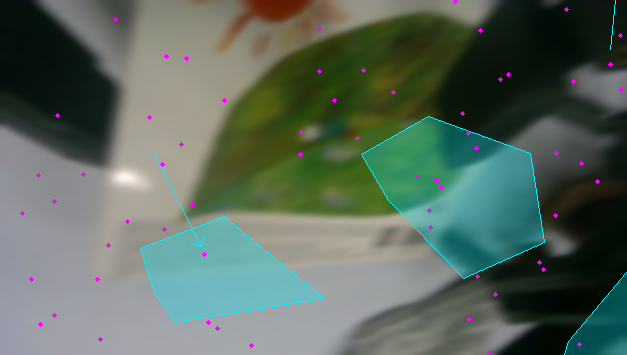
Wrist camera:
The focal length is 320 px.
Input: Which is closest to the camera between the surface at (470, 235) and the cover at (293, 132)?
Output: The cover at (293, 132).
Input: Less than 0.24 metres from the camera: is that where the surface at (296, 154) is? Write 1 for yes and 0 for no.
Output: 1
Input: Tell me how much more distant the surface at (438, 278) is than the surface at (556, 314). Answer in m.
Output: 0.062 metres.
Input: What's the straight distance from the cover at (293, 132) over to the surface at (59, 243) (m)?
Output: 0.116 metres.
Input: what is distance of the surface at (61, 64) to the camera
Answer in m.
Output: 0.066 metres.
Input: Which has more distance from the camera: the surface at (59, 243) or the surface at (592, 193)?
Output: The surface at (592, 193).
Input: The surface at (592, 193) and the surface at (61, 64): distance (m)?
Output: 0.302 metres.
